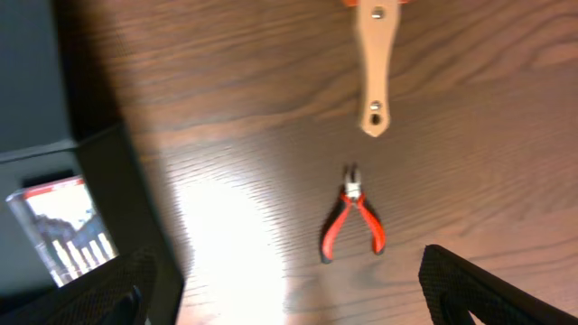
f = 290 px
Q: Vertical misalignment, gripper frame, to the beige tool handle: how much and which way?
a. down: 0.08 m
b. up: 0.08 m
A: b
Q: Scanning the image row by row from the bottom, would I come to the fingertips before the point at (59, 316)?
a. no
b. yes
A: a
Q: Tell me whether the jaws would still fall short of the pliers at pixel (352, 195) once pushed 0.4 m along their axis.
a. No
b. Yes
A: a
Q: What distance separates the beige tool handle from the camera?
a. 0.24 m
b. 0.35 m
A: a
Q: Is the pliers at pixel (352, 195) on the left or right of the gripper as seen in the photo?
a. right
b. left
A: a
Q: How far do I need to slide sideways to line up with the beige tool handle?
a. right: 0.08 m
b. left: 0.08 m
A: a
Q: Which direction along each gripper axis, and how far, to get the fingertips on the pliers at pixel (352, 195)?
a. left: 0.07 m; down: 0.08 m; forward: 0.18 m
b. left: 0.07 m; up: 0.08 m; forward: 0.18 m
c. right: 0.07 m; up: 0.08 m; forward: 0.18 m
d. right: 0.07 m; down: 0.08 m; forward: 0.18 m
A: d
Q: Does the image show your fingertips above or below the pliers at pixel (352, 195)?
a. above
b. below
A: b
